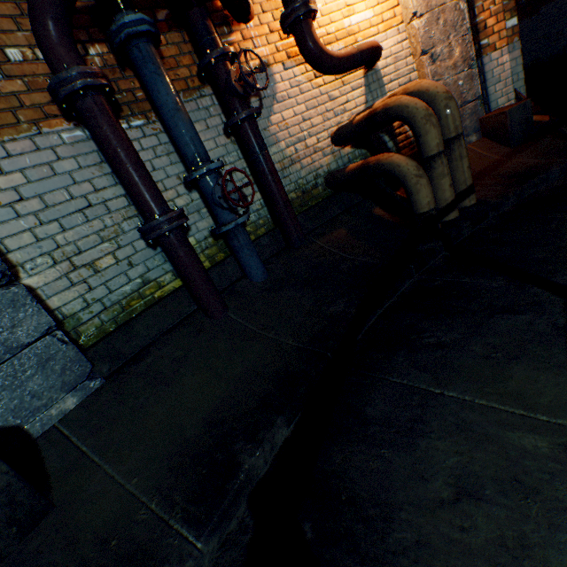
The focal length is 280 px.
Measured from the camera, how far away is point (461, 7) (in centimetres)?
342

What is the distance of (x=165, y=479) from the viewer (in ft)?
4.75

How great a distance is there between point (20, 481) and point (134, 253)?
1597mm

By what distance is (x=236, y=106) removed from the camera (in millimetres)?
2627

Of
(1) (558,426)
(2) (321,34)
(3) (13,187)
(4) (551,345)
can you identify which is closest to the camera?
(1) (558,426)

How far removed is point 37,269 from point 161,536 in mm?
1833

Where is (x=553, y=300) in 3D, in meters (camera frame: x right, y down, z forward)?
(1.49, 0.10, 1.57)

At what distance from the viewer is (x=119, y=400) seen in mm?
1925

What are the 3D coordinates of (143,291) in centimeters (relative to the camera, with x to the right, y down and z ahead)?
(-121, 7, 245)

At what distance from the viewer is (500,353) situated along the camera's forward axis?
1.42m

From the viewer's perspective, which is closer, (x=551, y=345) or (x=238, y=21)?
(x=551, y=345)

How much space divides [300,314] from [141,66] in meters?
2.29

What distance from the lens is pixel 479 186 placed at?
322cm

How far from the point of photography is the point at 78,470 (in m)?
1.59

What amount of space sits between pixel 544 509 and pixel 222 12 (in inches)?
162

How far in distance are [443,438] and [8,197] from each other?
2875mm

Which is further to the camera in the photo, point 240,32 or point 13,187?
point 240,32

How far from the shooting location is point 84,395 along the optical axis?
76.2 inches

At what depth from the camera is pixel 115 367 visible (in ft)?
7.13

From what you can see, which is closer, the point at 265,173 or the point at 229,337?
the point at 229,337

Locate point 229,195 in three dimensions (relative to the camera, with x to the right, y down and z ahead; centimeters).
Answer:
(-45, -73, 234)

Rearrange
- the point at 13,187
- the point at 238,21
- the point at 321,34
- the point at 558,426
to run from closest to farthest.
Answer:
1. the point at 558,426
2. the point at 13,187
3. the point at 238,21
4. the point at 321,34

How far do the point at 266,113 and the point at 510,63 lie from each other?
359cm
